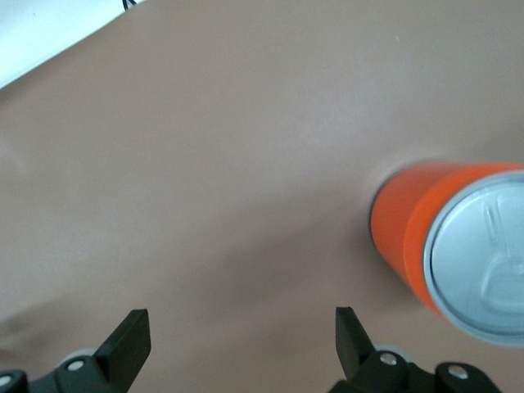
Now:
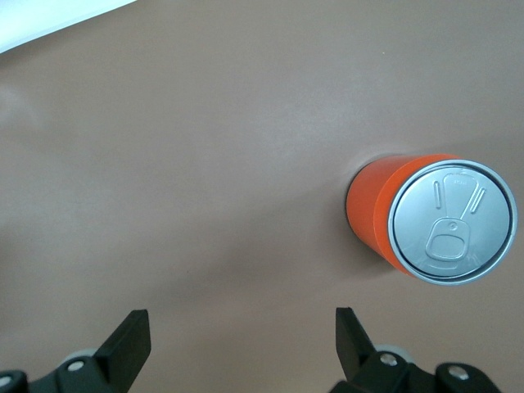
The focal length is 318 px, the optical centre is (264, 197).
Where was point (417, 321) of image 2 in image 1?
[478, 359]
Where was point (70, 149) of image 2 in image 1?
[58, 195]
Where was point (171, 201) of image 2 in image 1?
[170, 241]
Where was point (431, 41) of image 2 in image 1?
[459, 13]
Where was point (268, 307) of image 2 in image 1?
[292, 351]
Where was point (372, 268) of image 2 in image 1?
[412, 298]
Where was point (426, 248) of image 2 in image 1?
[481, 297]
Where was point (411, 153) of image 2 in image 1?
[446, 156]
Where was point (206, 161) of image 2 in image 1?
[203, 192]
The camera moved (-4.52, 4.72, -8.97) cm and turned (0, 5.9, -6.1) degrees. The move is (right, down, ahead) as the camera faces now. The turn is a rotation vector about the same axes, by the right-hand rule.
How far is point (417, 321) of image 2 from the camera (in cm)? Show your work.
Same point in image 1: (478, 359)
Lens distortion: small
Without the rotation = (478, 359) rotated by (0, -5.9, 6.1) degrees = (417, 369)
Disparity in y = 369 − 321 = 48 px
Pixels from centre = 369 − 197 = 172 px
Depth = (focal length × move down − pixels from centre × move ahead) / disparity = (318 × 4.72 − 172 × (-8.97)) / 48 = (1500.96 − (-1542.84)) / 48 = 3043.8 / 48 = 63.4 cm
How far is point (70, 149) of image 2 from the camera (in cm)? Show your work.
Same point in image 1: (58, 195)
Lens distortion: small
Without the rotation = (58, 195) rotated by (0, -5.9, 6.1) degrees = (10, 169)
Disparity in x = 10 − 70 = -60 px
Pixels from centre = 10 − 264 = -254 px
Depth = (focal length × move right − pixels from centre × move ahead) / disparity = (318 × (-4.52) − (-254) × (-8.97)) / (-60) = (-1437.36 − 2278.38) / (-60) = -3715.74 / (-60) = 61.9 cm
